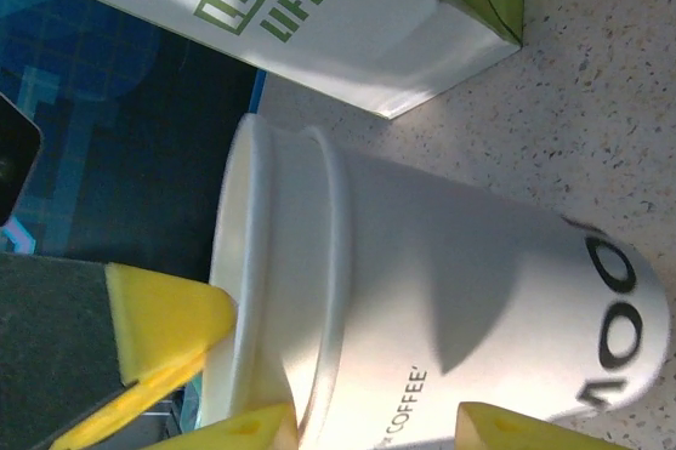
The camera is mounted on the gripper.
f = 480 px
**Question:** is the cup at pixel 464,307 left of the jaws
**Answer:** no

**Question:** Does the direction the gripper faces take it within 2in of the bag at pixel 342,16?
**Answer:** no

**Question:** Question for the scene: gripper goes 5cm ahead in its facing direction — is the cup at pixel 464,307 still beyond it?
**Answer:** no

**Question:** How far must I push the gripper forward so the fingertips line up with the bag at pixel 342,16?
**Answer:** Looks like 18.0cm.

